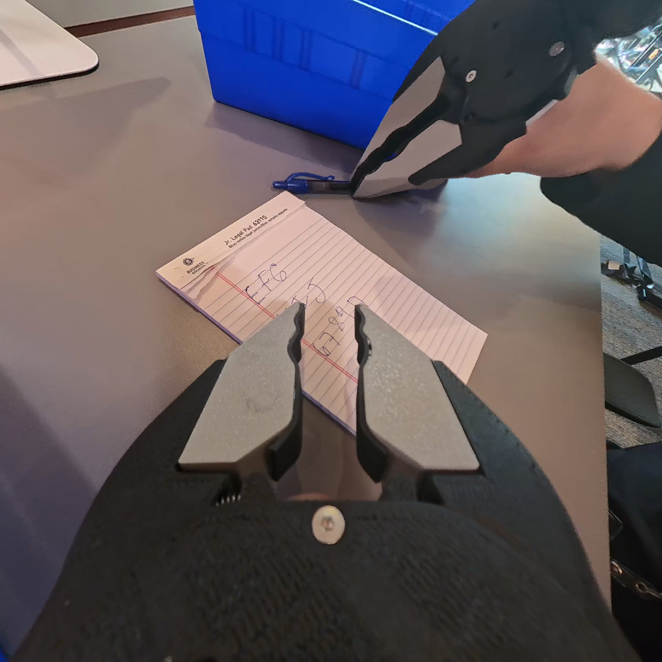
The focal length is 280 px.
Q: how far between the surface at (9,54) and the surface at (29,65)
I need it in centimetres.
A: My estimate is 1.9 centimetres.
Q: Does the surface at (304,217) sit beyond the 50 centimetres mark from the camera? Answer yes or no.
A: No.
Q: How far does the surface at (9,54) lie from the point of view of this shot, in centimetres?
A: Estimated at 23.5 centimetres.
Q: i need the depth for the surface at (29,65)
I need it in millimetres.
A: Roughly 235 millimetres from the viewpoint.
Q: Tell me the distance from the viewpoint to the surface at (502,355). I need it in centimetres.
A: 21.4 centimetres, roughly.
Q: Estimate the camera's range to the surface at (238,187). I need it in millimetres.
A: 232 millimetres, roughly.
